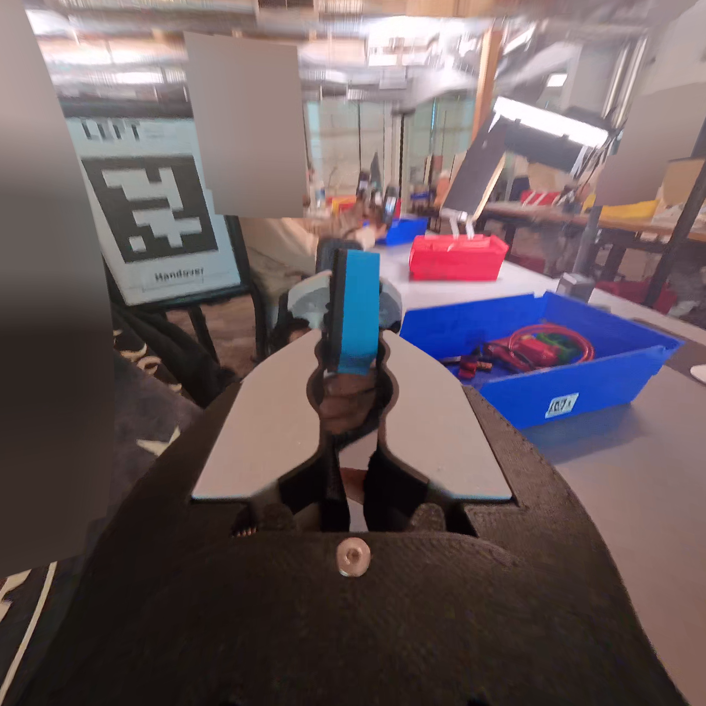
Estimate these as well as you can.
**what's the real distance pixel (x=74, y=5) to pixel (x=472, y=2)
I need it in m. Leave out the unit.**
4.42

**Which is the more distant of pixel (x=472, y=2) and pixel (x=74, y=5)?**
pixel (x=472, y=2)

**Tell me whether pixel (x=203, y=3) is closer to the camera than pixel (x=677, y=502).**
No.

**Depth of pixel (x=412, y=281) from the viewer in m? Leave out the unit.**
1.00

**How far is pixel (x=507, y=351) from me, looking through this camera in m? Leave out the unit.**
0.51

**What's the distance to pixel (x=136, y=56) from the camera position in m? Leave out the unit.**
3.93

**So how far is pixel (x=677, y=502) from pixel (x=203, y=3) in m? Leave out the unit.**
5.27

